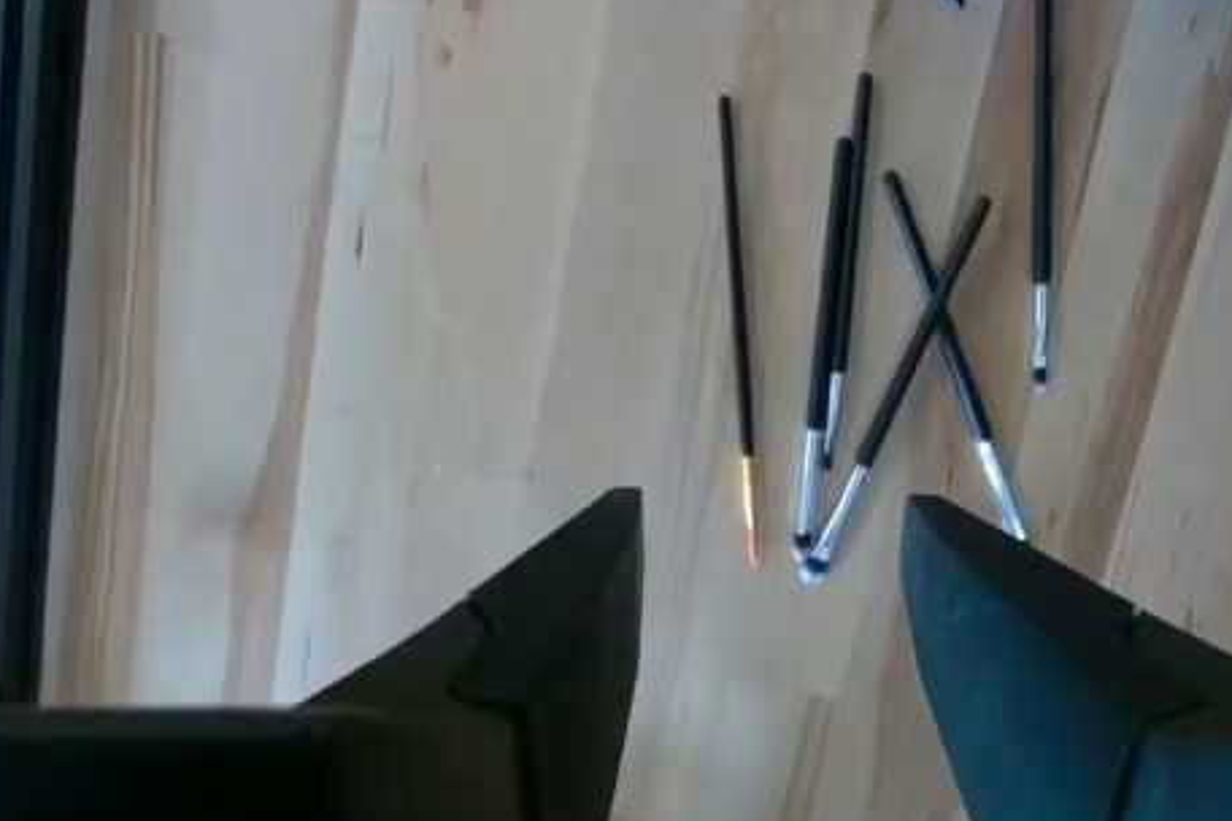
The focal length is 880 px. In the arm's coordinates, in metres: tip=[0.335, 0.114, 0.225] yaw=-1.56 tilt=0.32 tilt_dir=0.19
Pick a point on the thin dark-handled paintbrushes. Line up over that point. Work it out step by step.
Thin dark-handled paintbrushes: at (849, 260)
Where the gripper would land: (770, 425)
Offset right in the picture ≈ 0.029 m
Offset up in the picture ≈ 0.059 m
Picture right, in the arm's axes = (cos(yaw), sin(yaw)) = (cos(-1.56), sin(-1.56)) = (0.011, -1.000)
Picture up, in the arm's axes = (-sin(yaw), cos(yaw)) = (1.000, 0.011)
Move = offset right × picture right + offset up × picture up = 0.029 × (0.011, -1.000) + 0.059 × (1.000, 0.011) = (0.059, -0.028) m
New position = tip + move = (0.335, 0.114) + (0.059, -0.028) = (0.394, 0.086) m
Length of the move = √(0.059² + (-0.028)²) = 0.065 m
Lined up before the move (within 0.02 m)? 0.065 ≥ 0.02, so no
